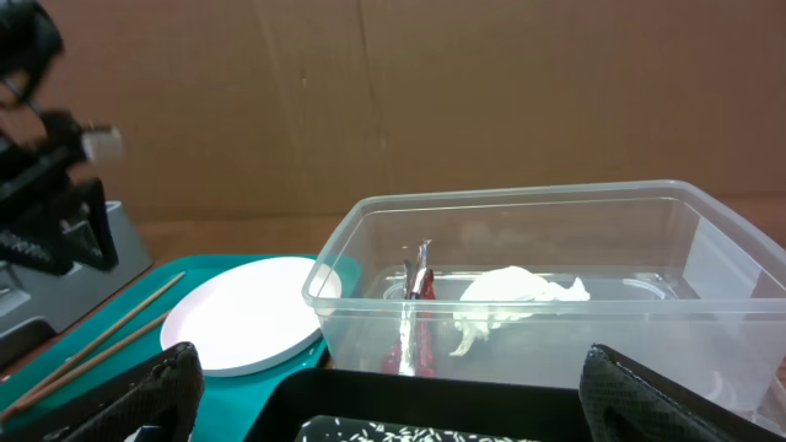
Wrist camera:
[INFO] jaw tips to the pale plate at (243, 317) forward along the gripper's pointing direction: 0.265 m.
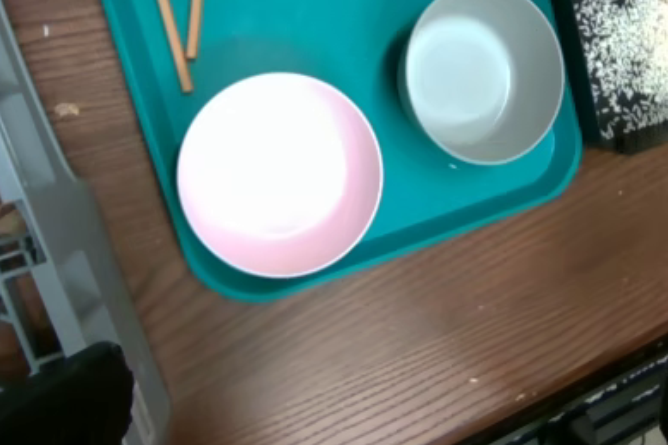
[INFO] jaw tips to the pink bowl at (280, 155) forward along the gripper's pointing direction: 0.248 m.
